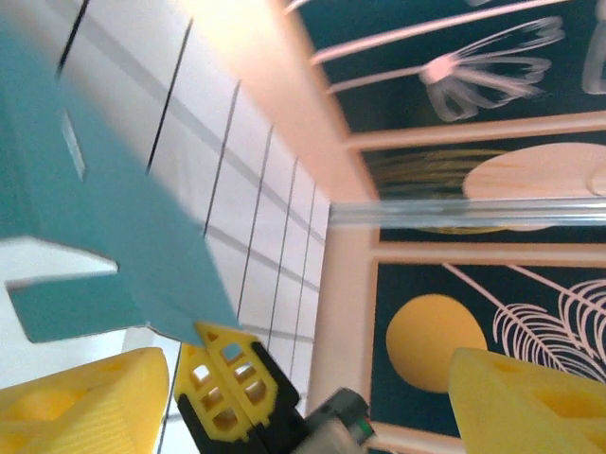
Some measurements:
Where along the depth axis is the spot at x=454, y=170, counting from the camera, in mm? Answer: 630
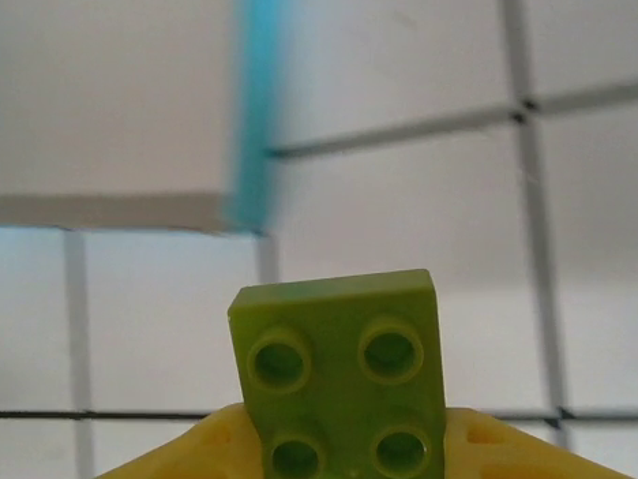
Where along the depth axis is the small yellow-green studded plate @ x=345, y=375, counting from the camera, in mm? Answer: 80
